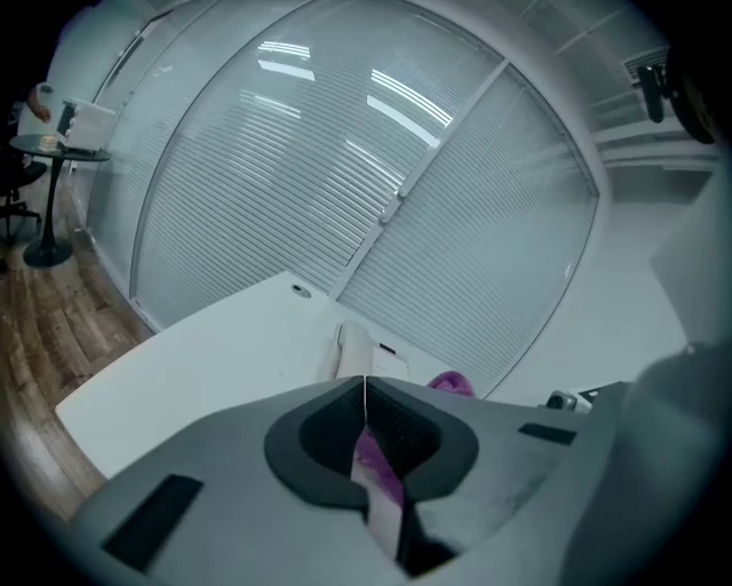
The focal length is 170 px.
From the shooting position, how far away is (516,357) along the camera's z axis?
785 millimetres

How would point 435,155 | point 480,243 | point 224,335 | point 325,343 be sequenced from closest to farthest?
point 224,335 < point 325,343 < point 435,155 < point 480,243

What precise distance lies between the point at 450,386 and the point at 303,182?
65.0 centimetres

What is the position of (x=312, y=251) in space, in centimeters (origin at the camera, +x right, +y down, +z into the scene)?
(-18.8, -14.0, 57.2)

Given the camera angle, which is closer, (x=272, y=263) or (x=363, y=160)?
(x=363, y=160)

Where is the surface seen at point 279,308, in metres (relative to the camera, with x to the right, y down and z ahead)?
(-0.198, 0.037, 0.365)

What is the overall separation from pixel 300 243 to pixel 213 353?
1.508ft

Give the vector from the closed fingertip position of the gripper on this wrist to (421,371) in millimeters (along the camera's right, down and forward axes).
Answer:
(169, 208, 416)

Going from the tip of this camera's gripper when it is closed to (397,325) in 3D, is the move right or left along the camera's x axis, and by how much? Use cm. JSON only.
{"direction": "right", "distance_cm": 11.2}

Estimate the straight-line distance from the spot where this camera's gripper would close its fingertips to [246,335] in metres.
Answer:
0.240

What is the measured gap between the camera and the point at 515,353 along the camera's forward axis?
30.62 inches

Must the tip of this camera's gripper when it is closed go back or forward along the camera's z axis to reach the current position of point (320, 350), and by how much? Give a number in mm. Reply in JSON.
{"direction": "forward", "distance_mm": 218}

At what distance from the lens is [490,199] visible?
557 mm

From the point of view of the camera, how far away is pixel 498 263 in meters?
0.630

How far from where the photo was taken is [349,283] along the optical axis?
622 mm

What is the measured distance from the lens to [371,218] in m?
0.554

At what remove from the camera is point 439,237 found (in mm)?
593

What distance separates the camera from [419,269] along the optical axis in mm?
622

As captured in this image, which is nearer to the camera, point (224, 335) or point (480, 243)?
point (224, 335)

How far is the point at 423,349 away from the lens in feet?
2.361

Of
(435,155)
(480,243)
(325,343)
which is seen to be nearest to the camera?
(325,343)

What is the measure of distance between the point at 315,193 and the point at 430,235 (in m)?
0.426

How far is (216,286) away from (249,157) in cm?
51.5

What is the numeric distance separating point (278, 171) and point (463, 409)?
0.721 metres

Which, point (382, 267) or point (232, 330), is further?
point (382, 267)

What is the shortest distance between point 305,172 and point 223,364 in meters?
0.592

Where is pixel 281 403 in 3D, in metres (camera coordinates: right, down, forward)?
(-0.038, 0.050, 0.065)
